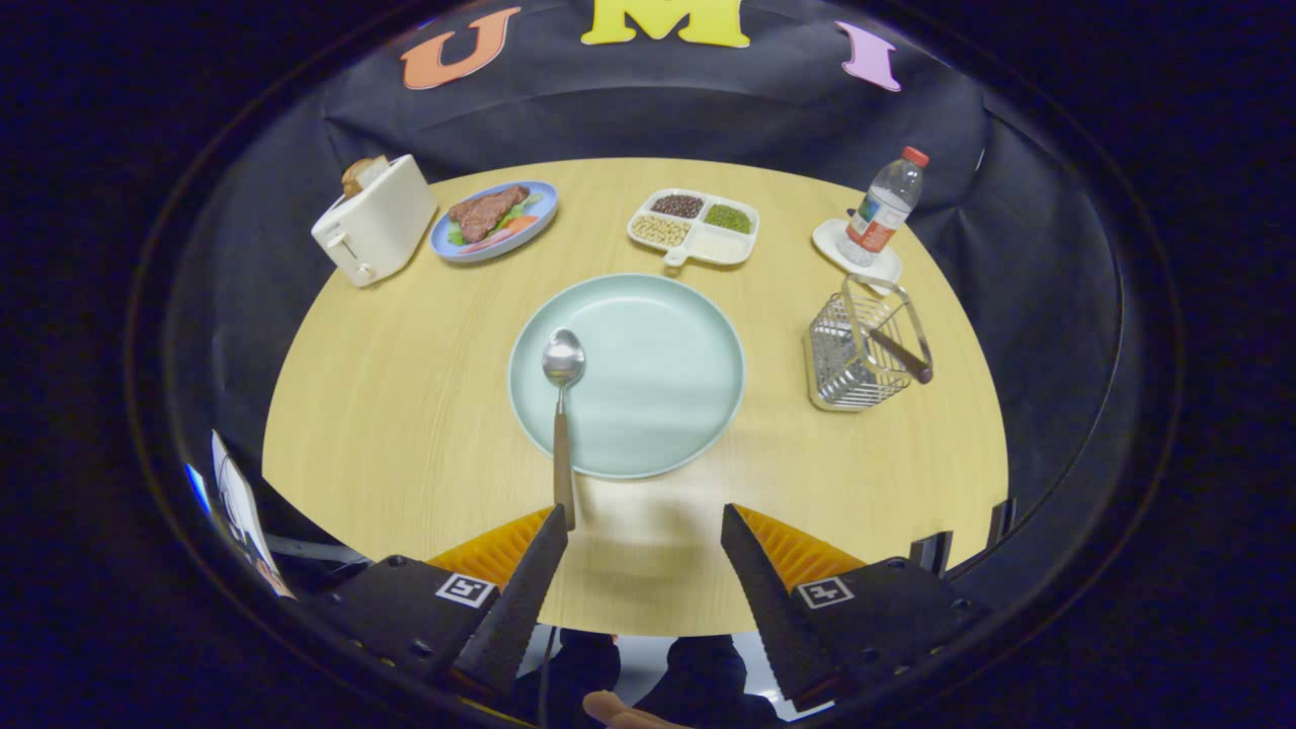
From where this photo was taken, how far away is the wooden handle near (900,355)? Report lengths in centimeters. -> Estimated at 19.4 cm.
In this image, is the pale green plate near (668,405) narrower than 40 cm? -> yes
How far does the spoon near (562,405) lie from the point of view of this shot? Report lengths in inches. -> Estimated at 9.8 in.
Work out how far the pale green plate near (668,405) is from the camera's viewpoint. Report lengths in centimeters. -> Close to 27.2 cm.
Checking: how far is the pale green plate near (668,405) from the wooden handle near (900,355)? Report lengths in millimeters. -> Looks like 195 mm.
